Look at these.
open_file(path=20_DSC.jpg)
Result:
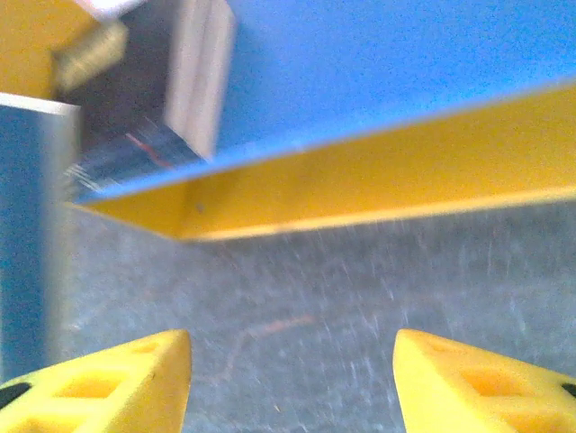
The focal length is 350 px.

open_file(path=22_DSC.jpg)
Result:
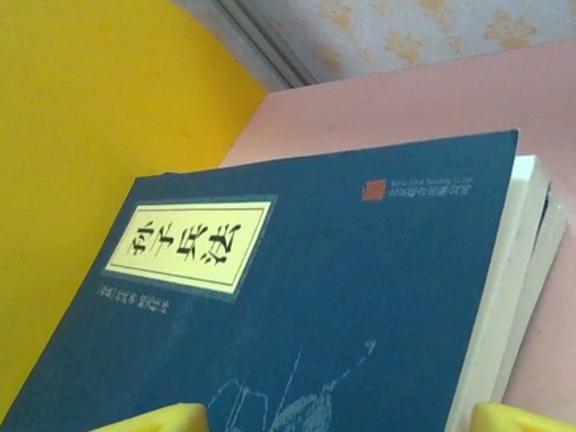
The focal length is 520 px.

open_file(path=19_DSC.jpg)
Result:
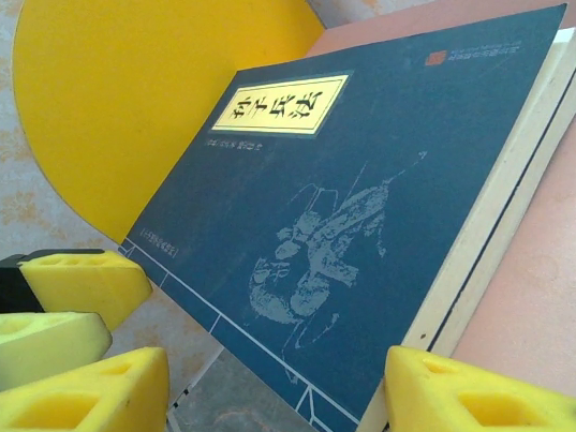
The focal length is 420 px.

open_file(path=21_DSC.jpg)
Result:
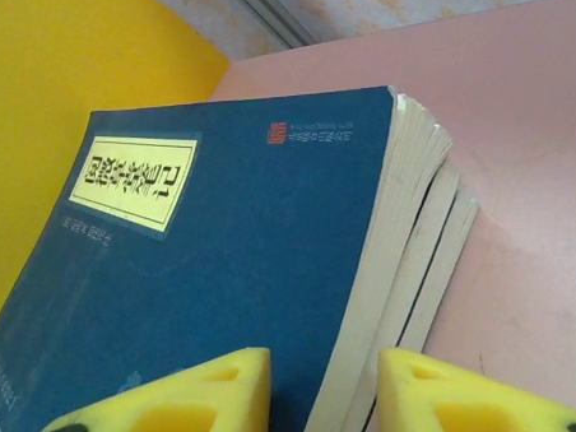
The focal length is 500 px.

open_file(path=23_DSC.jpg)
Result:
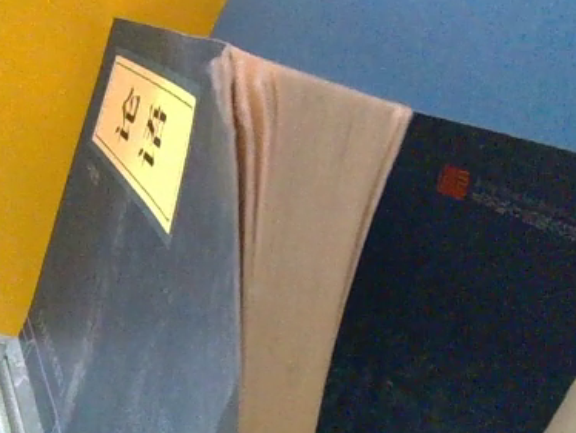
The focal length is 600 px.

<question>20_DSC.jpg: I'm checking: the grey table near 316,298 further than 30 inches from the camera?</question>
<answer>no</answer>
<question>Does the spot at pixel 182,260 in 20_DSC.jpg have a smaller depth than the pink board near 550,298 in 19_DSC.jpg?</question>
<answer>no</answer>
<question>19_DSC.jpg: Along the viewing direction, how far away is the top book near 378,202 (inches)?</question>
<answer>5.0 inches</answer>
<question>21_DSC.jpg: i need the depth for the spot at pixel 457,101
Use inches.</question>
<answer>5.6 inches</answer>
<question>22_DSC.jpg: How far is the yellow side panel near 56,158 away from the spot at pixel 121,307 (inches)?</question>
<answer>2.9 inches</answer>
